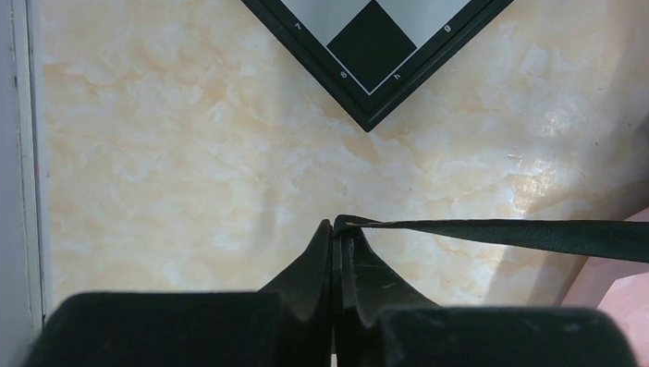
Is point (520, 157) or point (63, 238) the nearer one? point (520, 157)
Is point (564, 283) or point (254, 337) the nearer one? point (254, 337)
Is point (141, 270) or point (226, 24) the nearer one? point (226, 24)
